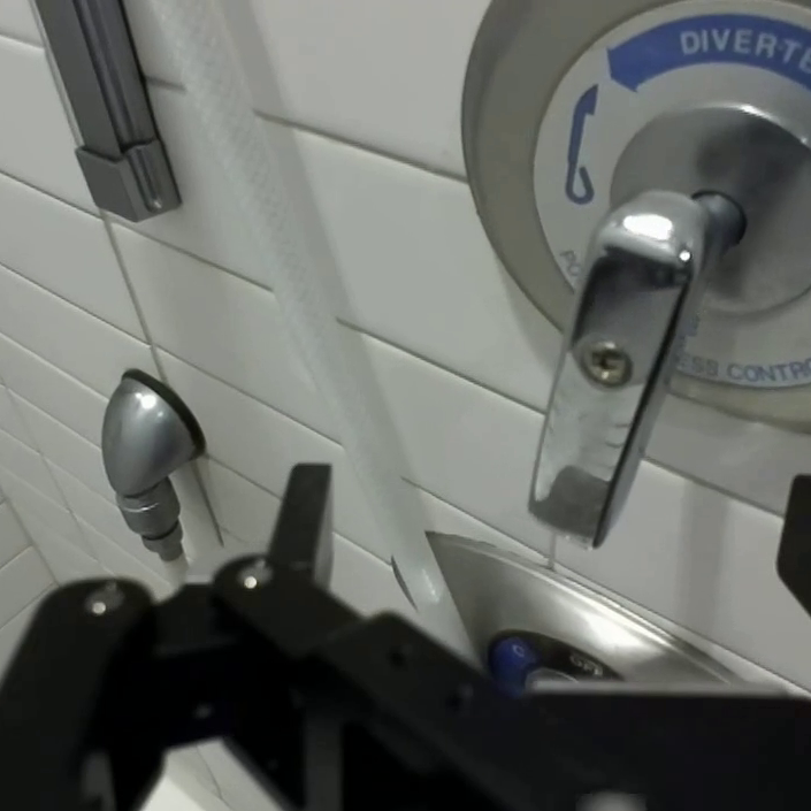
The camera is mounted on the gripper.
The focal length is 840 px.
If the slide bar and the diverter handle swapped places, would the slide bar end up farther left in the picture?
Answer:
no
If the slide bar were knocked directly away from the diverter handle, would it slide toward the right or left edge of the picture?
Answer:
left
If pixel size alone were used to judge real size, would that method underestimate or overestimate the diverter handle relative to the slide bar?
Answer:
overestimate
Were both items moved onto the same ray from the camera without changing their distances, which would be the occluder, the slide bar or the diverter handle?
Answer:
the diverter handle
